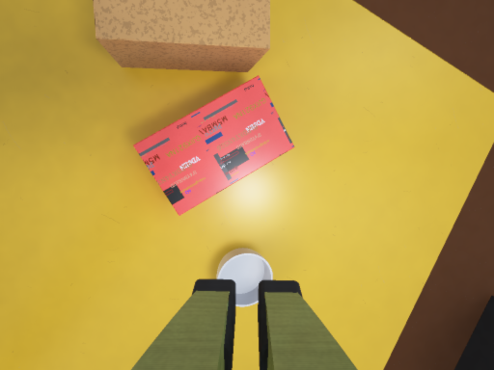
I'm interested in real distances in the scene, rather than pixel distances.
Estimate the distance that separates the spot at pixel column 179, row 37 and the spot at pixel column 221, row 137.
about 8.9 centimetres

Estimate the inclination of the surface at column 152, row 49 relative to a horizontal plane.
about 90 degrees

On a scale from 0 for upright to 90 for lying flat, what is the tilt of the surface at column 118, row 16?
about 90 degrees

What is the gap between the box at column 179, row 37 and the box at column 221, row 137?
about 1.2 centimetres

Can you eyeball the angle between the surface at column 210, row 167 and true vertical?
about 90 degrees

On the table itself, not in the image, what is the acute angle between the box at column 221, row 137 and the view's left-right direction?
about 29 degrees

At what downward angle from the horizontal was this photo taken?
about 75 degrees

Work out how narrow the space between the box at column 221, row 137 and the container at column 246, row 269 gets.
about 7.4 centimetres

